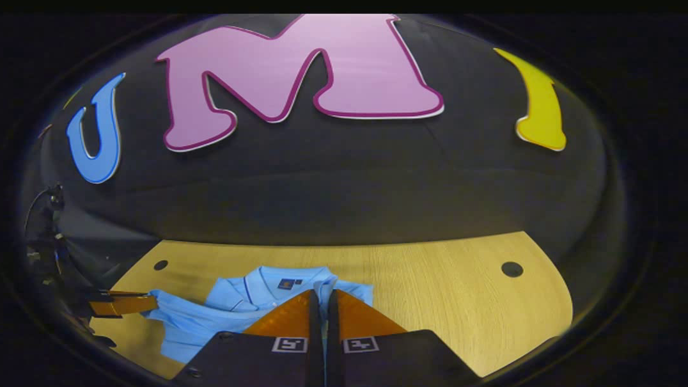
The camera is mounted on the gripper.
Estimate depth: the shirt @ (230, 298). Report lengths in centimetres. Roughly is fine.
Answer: 28 cm from the camera.
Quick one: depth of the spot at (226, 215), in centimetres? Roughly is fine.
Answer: Looks like 36 cm.
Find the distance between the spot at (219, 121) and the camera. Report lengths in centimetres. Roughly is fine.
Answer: It's about 22 cm away.
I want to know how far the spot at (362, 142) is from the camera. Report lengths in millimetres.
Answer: 261 mm from the camera.
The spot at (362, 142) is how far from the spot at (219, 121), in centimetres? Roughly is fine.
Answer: Roughly 21 cm in a straight line.
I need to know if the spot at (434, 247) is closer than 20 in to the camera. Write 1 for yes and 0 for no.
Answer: 1
